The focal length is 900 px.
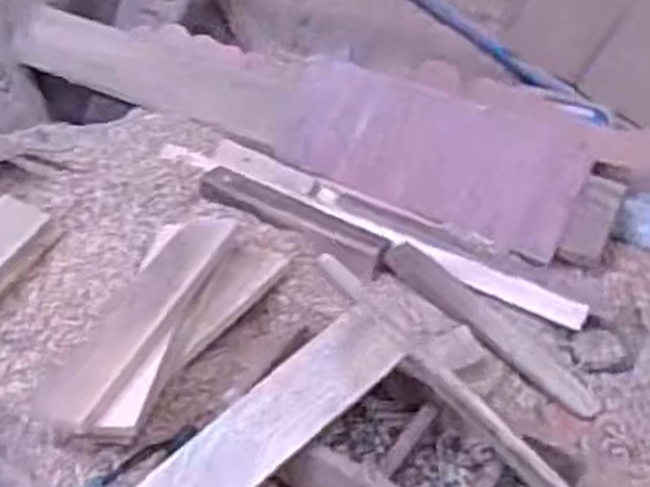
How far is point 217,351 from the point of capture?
114.9 centimetres

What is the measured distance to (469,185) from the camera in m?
1.292

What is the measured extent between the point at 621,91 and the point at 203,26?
0.689 metres

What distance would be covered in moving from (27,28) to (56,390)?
0.936 metres

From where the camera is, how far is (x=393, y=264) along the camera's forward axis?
1.226 m

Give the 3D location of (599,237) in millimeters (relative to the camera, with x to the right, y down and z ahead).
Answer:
(356, -5, 1234)

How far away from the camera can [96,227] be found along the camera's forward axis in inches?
51.57

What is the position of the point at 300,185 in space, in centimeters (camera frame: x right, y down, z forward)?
(-4.0, -8.7, 138.2)

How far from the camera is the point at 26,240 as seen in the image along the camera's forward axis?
1.265 metres

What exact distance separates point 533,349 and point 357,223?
0.946ft

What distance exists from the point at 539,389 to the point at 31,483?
620mm

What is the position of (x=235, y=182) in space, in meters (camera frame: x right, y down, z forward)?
(-0.133, -0.088, 1.320)

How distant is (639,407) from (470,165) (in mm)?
392

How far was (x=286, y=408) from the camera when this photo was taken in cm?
92.6

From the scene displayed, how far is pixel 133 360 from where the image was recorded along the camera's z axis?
3.395ft

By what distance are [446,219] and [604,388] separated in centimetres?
31.6

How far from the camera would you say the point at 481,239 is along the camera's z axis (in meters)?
1.282

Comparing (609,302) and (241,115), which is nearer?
(609,302)

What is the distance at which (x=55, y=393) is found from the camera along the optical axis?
1079 mm
